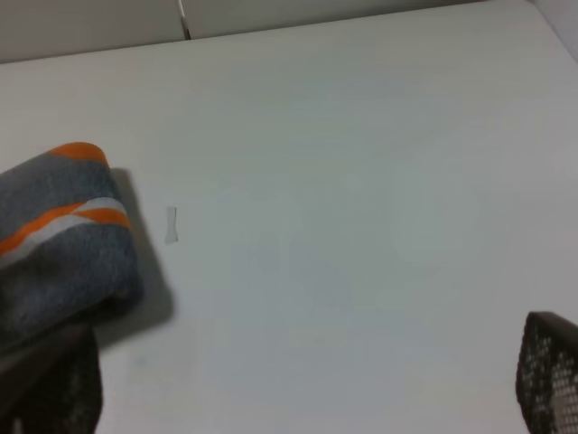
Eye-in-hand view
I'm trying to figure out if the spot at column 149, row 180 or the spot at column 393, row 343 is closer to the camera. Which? spot at column 393, row 343
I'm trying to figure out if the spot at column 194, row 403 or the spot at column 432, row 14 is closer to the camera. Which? spot at column 194, row 403
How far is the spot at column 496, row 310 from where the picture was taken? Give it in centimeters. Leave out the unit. 41.2
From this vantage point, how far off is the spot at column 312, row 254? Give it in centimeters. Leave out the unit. 45.4
